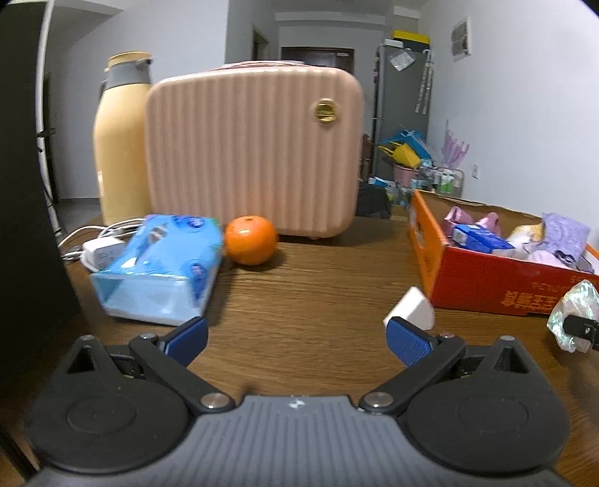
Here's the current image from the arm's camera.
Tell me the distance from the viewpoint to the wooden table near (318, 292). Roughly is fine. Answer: 29 cm
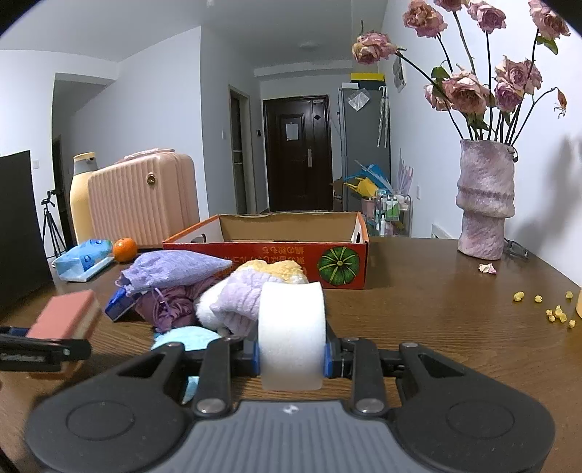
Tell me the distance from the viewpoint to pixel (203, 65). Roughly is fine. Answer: 234 cm
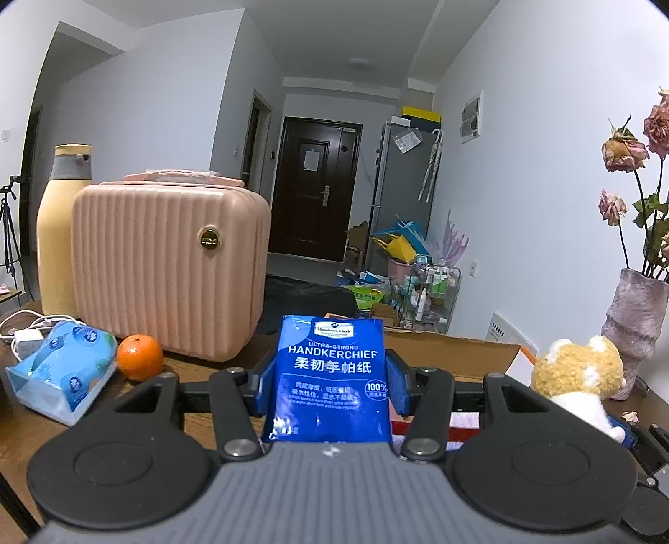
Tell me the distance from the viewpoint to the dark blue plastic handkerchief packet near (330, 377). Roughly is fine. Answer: 13 cm
